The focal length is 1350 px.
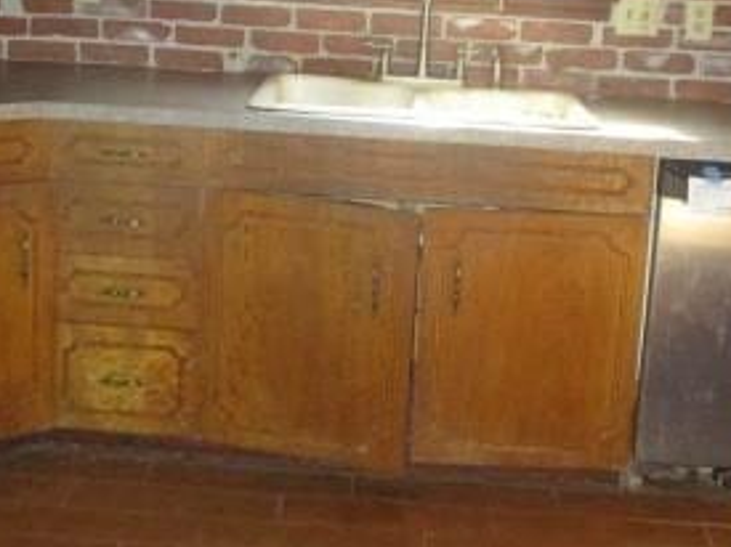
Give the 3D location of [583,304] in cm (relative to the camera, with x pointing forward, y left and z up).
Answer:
(316, -51, -7)

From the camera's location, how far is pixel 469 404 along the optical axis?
10.6ft

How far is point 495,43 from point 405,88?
11.5 inches

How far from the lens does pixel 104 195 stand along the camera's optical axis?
3.19 metres

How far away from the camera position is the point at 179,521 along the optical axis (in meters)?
3.08

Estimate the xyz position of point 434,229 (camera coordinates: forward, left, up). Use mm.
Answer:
(3119, -159, 103)

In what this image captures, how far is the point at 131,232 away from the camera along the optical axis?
3210mm

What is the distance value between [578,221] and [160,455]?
1.18 m

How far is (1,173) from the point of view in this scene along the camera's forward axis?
10.2 feet

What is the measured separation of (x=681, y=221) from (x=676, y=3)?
2.52 feet

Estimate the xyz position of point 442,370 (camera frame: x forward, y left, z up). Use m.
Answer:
(3.22, -0.18, -0.23)

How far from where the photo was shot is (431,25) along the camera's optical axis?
11.7 feet

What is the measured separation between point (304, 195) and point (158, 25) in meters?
0.82

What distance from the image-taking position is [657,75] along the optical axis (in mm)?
3603

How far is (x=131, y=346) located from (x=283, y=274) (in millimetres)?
423

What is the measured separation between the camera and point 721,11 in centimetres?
356

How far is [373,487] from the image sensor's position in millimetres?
3301

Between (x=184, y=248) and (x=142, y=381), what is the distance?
0.35 m
